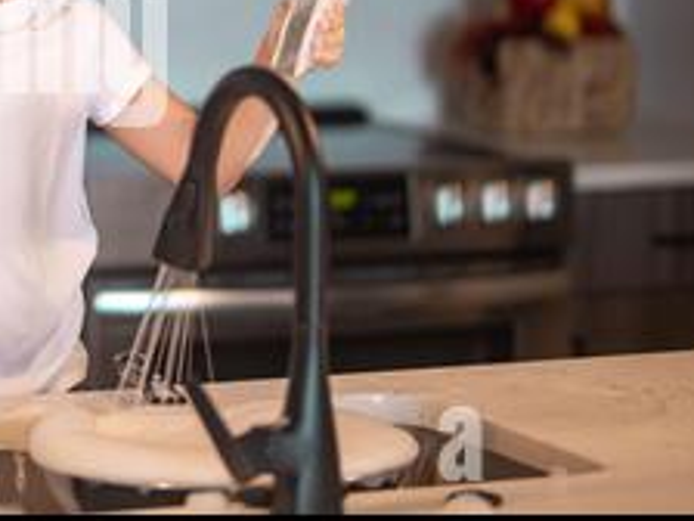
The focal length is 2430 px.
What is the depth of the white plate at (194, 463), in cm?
163.9
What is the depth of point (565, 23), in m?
3.812
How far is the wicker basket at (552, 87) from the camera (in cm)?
383.6
